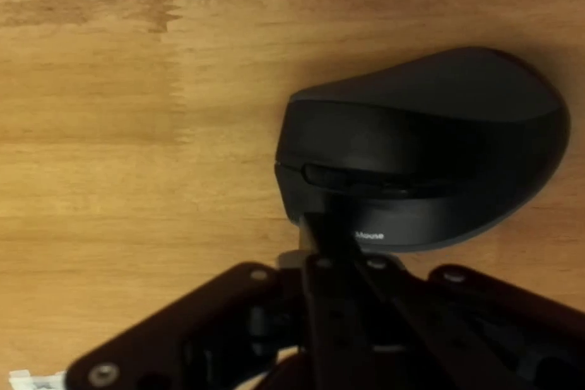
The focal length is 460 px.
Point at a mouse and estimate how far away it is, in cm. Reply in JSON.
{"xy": [423, 142], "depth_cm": 15.0}
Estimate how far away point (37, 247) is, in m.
0.22
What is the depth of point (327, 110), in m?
0.16
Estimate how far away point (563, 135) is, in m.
0.15
